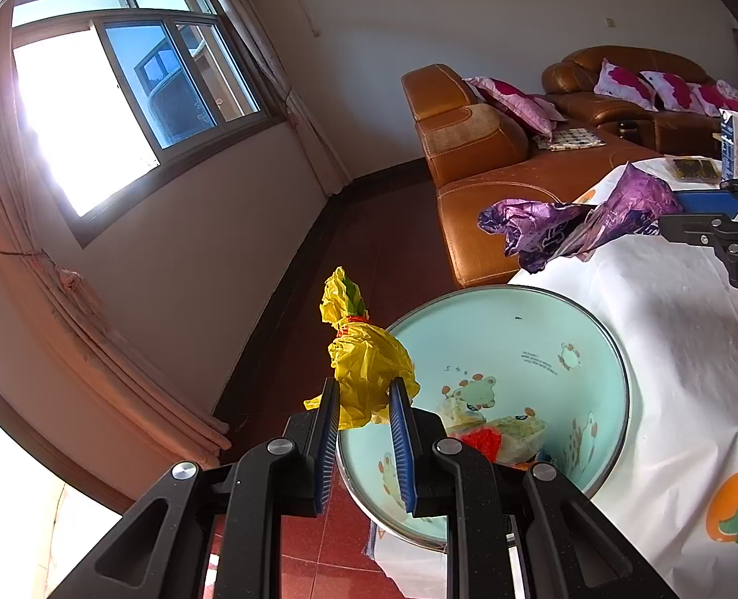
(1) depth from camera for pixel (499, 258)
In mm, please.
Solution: 769
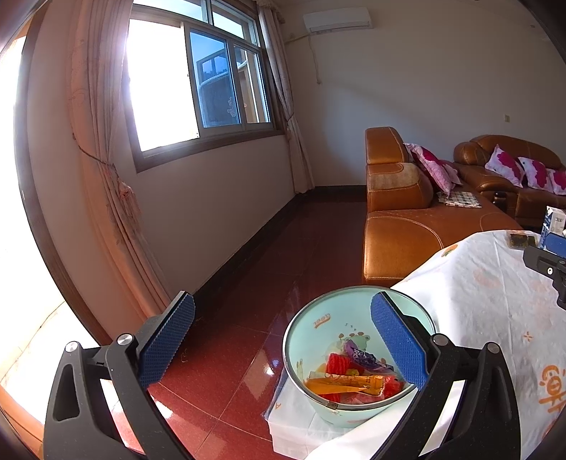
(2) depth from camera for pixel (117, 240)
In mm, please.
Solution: 661
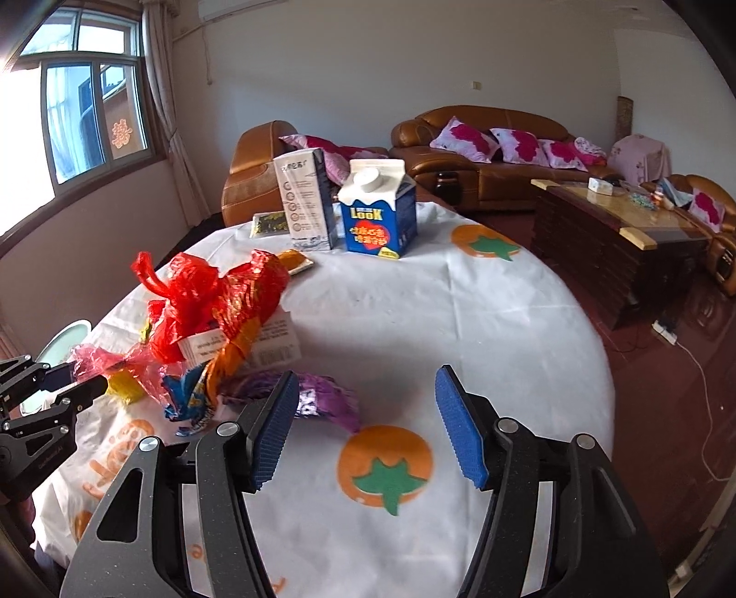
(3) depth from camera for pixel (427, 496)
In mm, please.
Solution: 121
